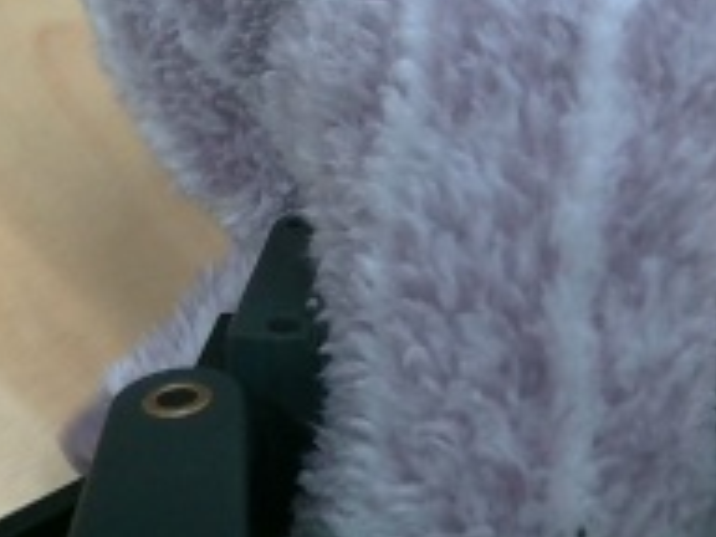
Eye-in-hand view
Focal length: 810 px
The camera is separated from the fluffy lilac-and-white striped cloth at 535,147 by 68mm.
Of the surface at 520,229 and the surface at 106,251, the lower depth value goes to the surface at 520,229.
When the surface at 300,61 and the surface at 95,229 are compared by distance to the camera, the closer is the surface at 300,61.
Looking through the camera, the surface at 430,87 is about 71mm away.
Along the camera's viewing axis, the surface at 661,124 is 67mm out.
As the crow flies, the fluffy lilac-and-white striped cloth at 535,147 to the surface at 430,87 is 11mm.
The camera depth at the surface at 482,482 is 67mm.
